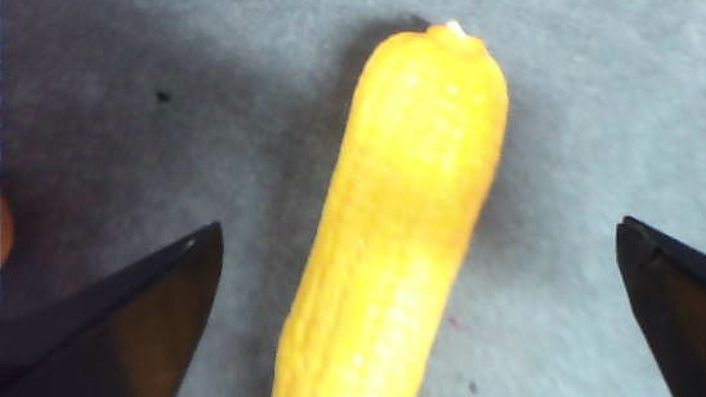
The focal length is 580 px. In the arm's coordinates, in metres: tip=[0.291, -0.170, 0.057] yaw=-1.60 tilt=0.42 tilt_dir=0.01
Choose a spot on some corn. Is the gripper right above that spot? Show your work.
Corn: pixel (393, 237)
Spot straight below the gripper: (422, 234)
Gap right in the image ≈ -0.007 m
Gap up in the image ≈ -0.001 m
Image right, in the arm's axes = (cos(yaw), sin(yaw)) = (cos(-1.60), sin(-1.60)) = (-0.029, -1.000)
Image up, in the arm's axes = (-sin(yaw), cos(yaw)) = (1.000, -0.029)
Move = gap right × image right + gap up × image up = -0.007 × (-0.029, -1.000) + (-0.001) × (1.000, -0.029) = (-0.001, 0.007) m
New position = tip + move = (0.291, -0.170) + (-0.001, 0.007) = (0.290, -0.163) m
Distance to move = √((-0.001)² + 0.007²) = 0.007 m
Lined up (within 0.02 m)? 0.007 < 0.02, so yes
